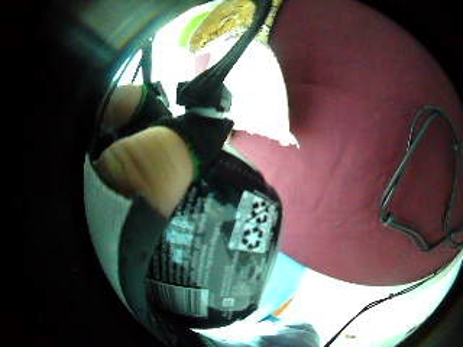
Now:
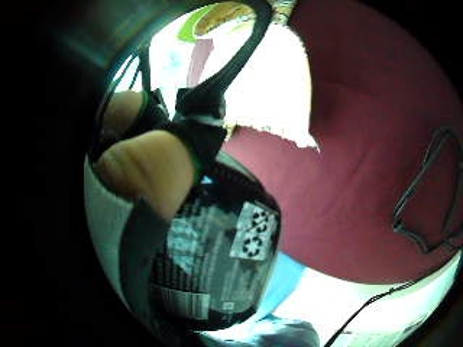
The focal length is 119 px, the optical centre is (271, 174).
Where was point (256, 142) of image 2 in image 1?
[248, 143]
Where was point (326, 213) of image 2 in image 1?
[315, 210]
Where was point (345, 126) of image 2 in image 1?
[321, 122]
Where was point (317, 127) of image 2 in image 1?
[297, 126]
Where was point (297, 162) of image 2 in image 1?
[283, 161]
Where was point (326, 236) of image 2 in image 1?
[318, 234]
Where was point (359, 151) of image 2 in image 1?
[338, 144]
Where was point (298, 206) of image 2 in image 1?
[289, 203]
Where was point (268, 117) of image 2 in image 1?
[255, 120]
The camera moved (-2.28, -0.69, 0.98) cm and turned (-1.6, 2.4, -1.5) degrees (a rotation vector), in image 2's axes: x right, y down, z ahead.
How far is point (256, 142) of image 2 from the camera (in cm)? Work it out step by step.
Match in image 1: (248, 143)
Lens distortion: small
Corrected for the turn = (248, 143) rotated by (1.6, -2.4, 1.5) degrees = (243, 138)
Shift in x = 243 - 256 = -13 px
Pixels from centre = 243 - 271 = -28 px
Depth = (focal length * move right - pixels from centre * move ahead) / shift = (119 * (-2.28) - (-28) * 0.98) / (-13) = (-271.32 - (-27.44)) / (-13) = -243.88 / (-13) = 18.8 cm
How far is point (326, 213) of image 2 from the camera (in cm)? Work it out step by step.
Match in image 1: (315, 210)
Lens distortion: too large to triangulate
Depth by eye ~ 14.8 cm
